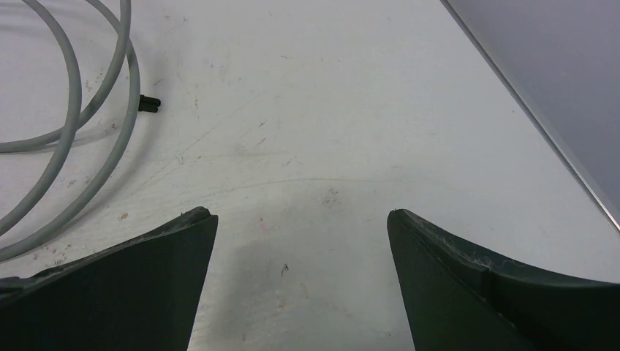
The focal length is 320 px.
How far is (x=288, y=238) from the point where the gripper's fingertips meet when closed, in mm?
54

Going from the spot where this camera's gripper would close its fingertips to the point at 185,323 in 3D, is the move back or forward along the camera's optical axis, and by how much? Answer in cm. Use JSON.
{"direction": "back", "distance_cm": 3.6}

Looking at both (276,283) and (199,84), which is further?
(199,84)

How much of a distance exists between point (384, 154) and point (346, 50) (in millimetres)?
115

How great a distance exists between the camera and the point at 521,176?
0.231 meters

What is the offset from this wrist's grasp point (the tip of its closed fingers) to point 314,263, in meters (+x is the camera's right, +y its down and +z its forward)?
(0.007, 0.035, 0.042)

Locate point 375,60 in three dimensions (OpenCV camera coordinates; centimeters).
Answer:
(6.1, -10.3, 28.4)

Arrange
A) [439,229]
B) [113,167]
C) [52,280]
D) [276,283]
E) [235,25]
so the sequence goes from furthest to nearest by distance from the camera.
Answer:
[235,25]
[113,167]
[276,283]
[439,229]
[52,280]

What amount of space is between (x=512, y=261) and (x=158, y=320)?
10.1 centimetres

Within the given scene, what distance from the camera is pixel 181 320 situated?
0.110 m

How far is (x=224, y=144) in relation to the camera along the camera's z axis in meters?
0.232

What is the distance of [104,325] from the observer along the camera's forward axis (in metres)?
0.068

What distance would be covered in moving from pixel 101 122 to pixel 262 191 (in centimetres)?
13.6

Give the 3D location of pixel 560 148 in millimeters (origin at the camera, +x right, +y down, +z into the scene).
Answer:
(213, -22, 263)

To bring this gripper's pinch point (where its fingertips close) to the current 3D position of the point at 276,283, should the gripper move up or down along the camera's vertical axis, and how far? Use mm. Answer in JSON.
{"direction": "down", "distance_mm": 45}

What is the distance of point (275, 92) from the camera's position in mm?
259

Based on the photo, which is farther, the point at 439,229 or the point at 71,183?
the point at 71,183

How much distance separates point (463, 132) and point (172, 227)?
224 mm

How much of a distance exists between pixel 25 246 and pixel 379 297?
21.0cm

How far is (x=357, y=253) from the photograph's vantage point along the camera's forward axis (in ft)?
0.643

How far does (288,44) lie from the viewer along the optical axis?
0.289m

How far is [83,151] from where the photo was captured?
222 mm

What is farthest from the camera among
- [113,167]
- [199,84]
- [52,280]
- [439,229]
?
[199,84]

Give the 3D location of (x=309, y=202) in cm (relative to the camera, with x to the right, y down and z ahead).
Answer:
(0.1, 1.8, 21.2)

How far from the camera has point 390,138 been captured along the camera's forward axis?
24.2cm

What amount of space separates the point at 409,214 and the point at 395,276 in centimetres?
7.6

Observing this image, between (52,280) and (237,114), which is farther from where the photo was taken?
(237,114)
